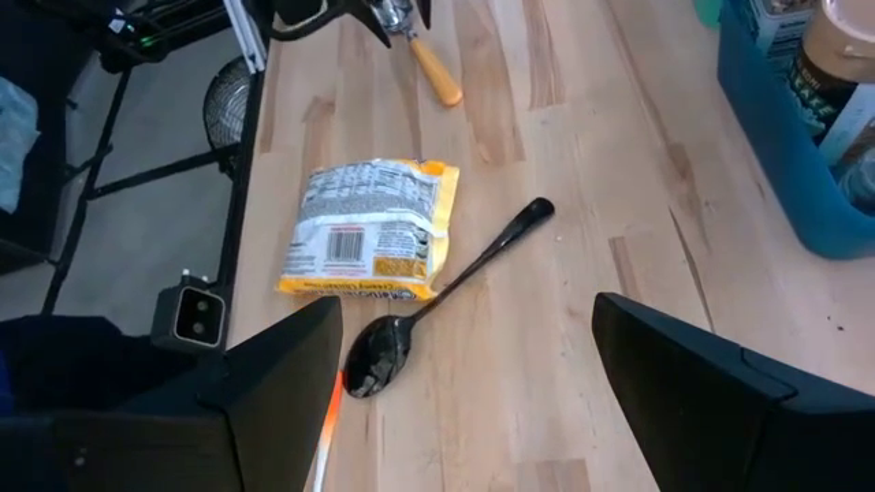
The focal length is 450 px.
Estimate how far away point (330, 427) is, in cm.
31.8
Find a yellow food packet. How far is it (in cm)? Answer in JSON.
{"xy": [369, 246], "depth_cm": 32.3}
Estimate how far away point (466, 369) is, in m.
0.304
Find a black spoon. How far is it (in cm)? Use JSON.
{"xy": [380, 346], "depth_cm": 31.7}
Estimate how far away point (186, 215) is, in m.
1.753
